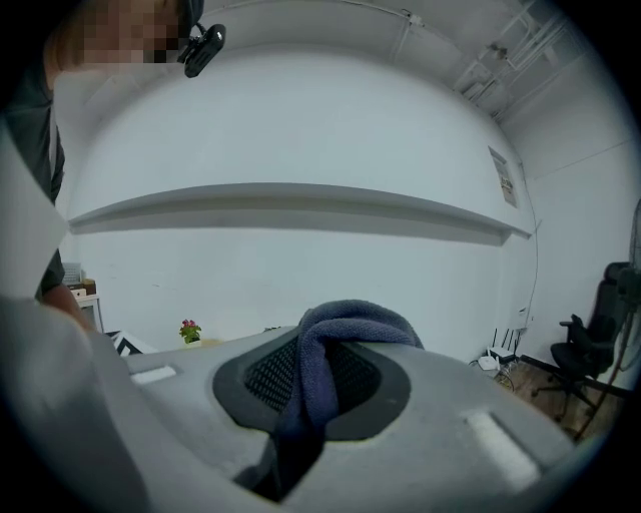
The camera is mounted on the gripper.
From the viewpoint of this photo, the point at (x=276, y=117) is 585 mm away.
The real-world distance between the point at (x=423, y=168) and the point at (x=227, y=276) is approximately 1131 mm.
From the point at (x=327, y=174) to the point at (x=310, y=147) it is 156 mm.
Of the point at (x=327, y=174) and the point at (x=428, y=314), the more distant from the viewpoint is the point at (x=428, y=314).
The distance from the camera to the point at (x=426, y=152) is 635 mm.
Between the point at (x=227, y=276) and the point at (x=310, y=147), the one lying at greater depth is the point at (x=227, y=276).
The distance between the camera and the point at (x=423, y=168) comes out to 623 mm.
